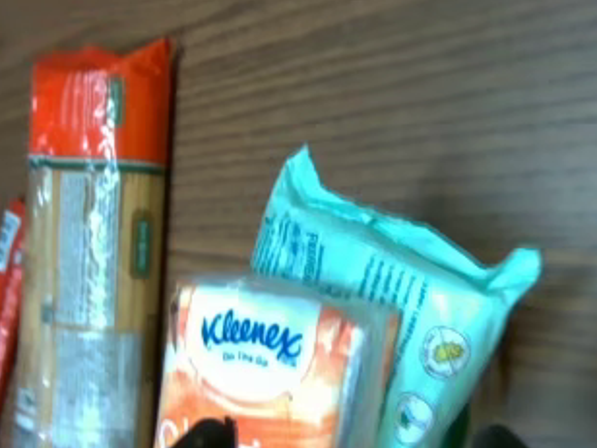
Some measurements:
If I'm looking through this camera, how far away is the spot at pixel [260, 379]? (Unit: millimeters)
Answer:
About 148 millimeters from the camera.
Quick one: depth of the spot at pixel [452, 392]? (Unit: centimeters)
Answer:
15.3 centimeters.
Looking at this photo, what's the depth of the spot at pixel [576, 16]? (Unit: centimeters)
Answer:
It's roughly 23.8 centimeters from the lens.
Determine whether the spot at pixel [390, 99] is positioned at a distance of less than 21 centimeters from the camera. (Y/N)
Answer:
N
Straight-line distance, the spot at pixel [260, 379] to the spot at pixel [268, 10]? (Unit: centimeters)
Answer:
Looks like 21.4 centimeters.
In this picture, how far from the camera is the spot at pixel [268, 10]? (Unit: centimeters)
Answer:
31.0 centimeters or so.
